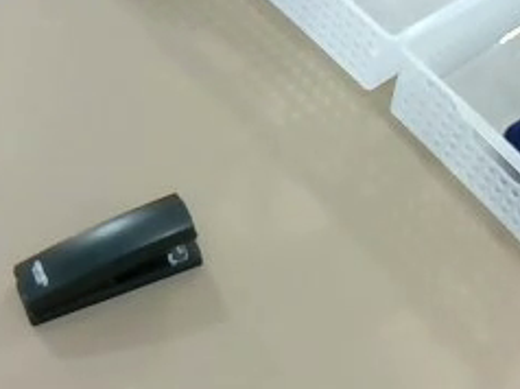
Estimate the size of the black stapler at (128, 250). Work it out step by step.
Physical span: about 11.4 cm
Edges: (18, 291), (192, 227)
Apparent span = sqrt((192 - 18)^2 + (291 - 227)^2) = 185 px
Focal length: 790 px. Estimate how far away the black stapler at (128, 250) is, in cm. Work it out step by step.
Depth = focal length * physical span / apparent span = 790 * 11.4 / 185 = 48.7 cm
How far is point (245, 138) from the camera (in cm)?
58.4
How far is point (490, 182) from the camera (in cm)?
54.6
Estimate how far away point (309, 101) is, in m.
0.607
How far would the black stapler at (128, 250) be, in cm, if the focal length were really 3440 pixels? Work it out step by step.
Depth = focal length * physical span / apparent span = 3440 * 11.4 / 185 = 212.0 cm
